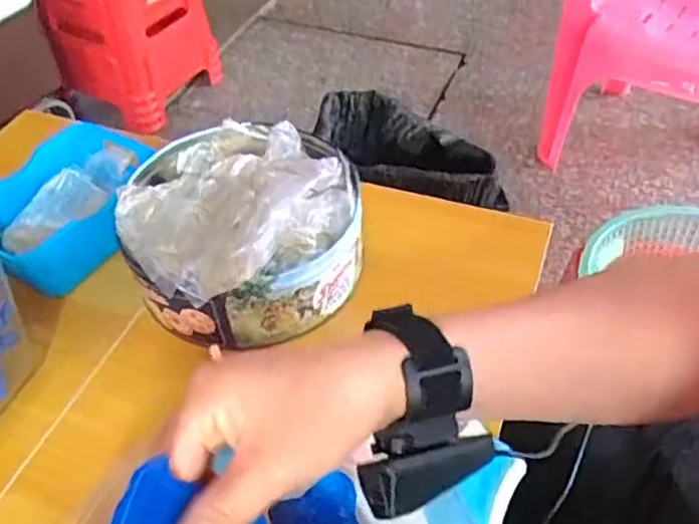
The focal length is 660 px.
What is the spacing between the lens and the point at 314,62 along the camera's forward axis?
1594 mm

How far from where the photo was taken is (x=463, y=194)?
0.792 metres

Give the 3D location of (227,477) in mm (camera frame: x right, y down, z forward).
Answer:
(-52, 93, 282)

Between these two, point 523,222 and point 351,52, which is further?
point 351,52

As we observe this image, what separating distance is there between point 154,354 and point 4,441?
114 millimetres

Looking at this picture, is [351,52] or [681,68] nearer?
[681,68]

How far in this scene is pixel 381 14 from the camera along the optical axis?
172.7 centimetres

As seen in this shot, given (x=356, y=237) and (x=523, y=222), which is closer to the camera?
(x=356, y=237)

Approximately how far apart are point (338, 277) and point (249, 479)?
229mm

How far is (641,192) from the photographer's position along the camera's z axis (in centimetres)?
126.0

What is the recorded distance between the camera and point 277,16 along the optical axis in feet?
5.489

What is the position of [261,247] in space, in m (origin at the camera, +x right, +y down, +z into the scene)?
(-0.058, -0.010, 0.431)

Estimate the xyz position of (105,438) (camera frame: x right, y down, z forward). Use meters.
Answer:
(-0.168, 0.121, 0.452)

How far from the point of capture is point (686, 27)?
1134mm

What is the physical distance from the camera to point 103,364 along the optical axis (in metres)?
0.493

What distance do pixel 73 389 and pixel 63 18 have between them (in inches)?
40.44

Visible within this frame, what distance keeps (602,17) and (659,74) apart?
137 mm

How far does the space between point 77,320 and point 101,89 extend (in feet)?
3.229

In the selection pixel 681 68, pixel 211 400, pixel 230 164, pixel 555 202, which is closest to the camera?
pixel 211 400

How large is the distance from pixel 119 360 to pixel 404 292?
23.0cm

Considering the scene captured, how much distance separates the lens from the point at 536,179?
1292 mm

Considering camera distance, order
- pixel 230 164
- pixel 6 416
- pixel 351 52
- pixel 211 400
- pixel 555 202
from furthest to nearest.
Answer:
pixel 351 52
pixel 555 202
pixel 230 164
pixel 6 416
pixel 211 400

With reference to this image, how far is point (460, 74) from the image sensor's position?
5.050 ft
